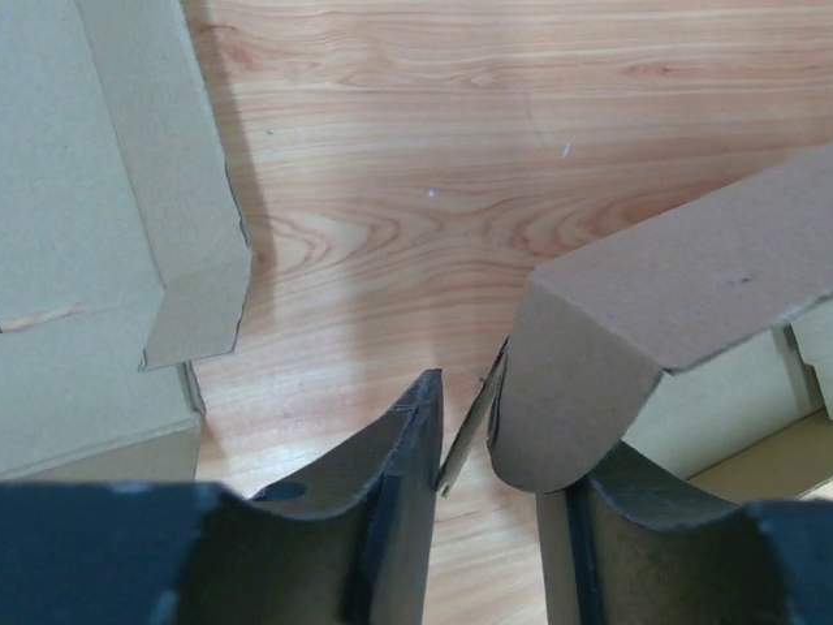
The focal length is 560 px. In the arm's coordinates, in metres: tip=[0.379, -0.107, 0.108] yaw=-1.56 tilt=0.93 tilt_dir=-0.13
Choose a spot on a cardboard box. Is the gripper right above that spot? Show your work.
Cardboard box: at (93, 254)
Spot straight below the gripper: (444, 363)
Offset right in the picture ~ -0.136 m
Offset up in the picture ~ 0.041 m
Picture right, in the arm's axes = (cos(yaw), sin(yaw)) = (cos(-1.56), sin(-1.56)) = (0.011, -1.000)
Picture up, in the arm's axes = (-sin(yaw), cos(yaw)) = (1.000, 0.011)
Move = offset right * picture right + offset up * picture up = -0.136 * (0.011, -1.000) + 0.041 * (1.000, 0.011) = (0.040, 0.136) m
New position = tip + move = (0.379, -0.107) + (0.040, 0.136) = (0.419, 0.029) m
Distance to move = sqrt(0.040**2 + 0.136**2) = 0.142 m
Lined up (within 0.02 m)? 0.142 >= 0.02, so no
